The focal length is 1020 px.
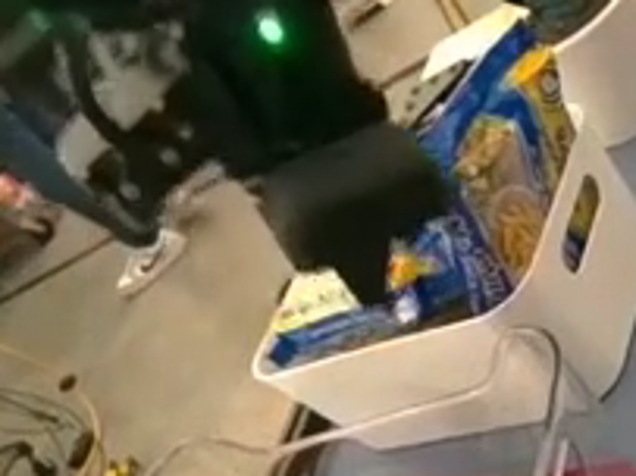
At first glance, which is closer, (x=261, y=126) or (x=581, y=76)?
(x=261, y=126)

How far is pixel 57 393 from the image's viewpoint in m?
3.808

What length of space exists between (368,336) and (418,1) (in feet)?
12.036

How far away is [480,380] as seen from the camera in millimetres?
468

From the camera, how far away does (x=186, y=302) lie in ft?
11.946

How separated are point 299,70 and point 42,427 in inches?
136.93

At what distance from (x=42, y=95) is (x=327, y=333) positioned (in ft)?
0.656

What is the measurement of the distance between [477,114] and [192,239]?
3.633m

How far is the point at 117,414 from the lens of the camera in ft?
11.137

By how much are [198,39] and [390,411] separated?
222mm

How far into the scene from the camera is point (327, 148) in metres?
0.371

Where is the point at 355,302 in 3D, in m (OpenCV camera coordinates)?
(0.018, 0.030, 0.489)

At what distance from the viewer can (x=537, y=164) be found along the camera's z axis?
17.17 inches

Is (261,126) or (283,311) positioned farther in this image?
(283,311)

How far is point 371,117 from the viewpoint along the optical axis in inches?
15.91

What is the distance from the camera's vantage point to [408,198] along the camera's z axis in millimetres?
351

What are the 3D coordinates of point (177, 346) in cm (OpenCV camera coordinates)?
(-43.1, 35.2, 342.5)

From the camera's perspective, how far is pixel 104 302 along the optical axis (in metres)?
4.239

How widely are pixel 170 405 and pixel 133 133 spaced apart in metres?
2.829

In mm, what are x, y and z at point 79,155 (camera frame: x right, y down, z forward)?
(-79, -27, 388)
